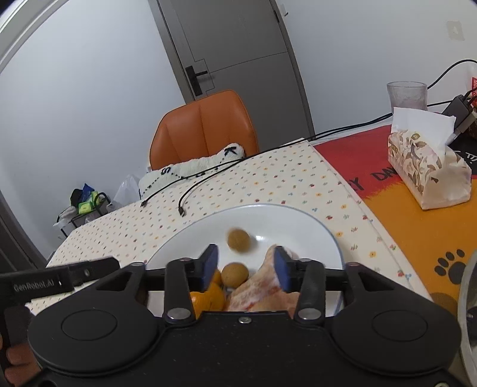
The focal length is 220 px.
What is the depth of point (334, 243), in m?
0.179
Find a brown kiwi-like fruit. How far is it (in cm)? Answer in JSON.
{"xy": [239, 241], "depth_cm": 24.6}
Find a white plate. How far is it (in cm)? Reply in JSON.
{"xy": [290, 227], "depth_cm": 23.2}
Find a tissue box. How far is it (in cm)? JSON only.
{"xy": [436, 175], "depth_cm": 18.6}
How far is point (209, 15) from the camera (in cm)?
121.3
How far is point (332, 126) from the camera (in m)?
1.354
